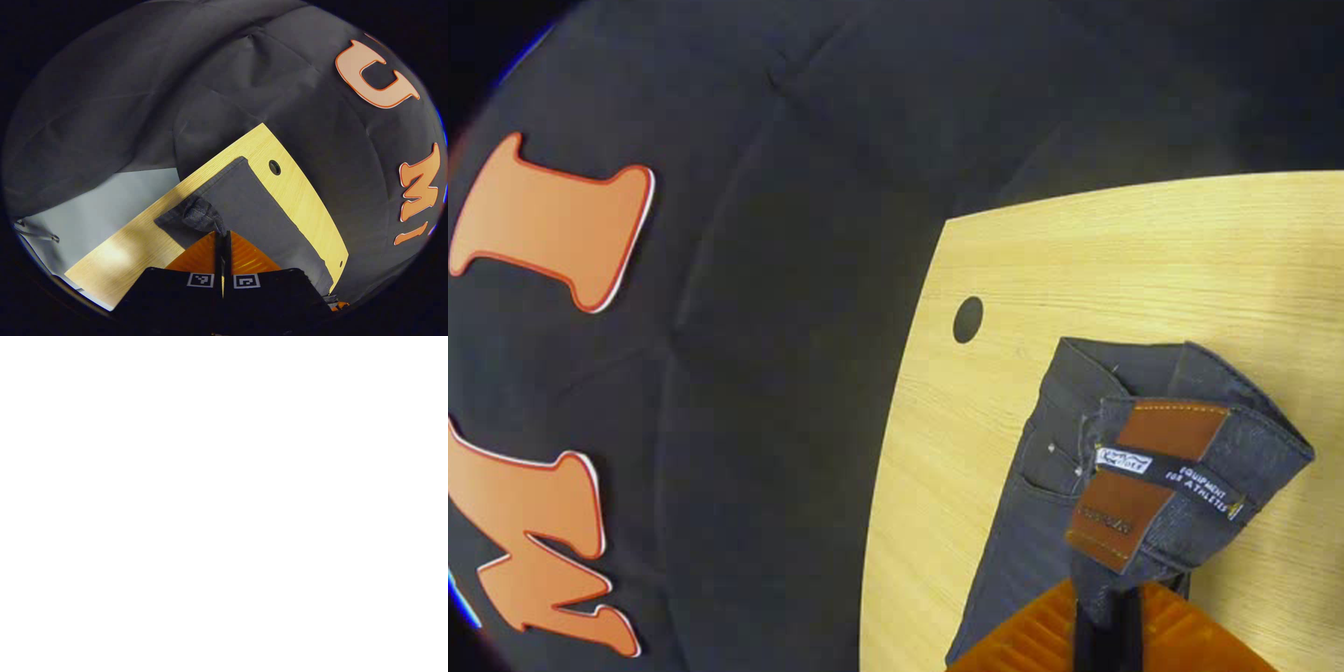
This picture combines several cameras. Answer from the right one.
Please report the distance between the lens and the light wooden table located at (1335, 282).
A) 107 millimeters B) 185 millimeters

B) 185 millimeters

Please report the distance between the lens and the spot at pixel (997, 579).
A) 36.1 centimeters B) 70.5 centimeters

A) 36.1 centimeters

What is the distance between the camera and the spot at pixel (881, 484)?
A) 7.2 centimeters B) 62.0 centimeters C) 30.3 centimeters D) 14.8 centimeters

B) 62.0 centimeters

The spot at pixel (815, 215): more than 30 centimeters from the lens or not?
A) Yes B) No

A) Yes

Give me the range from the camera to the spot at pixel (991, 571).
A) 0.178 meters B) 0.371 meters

B) 0.371 meters

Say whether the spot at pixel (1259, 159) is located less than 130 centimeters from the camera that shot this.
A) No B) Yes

B) Yes

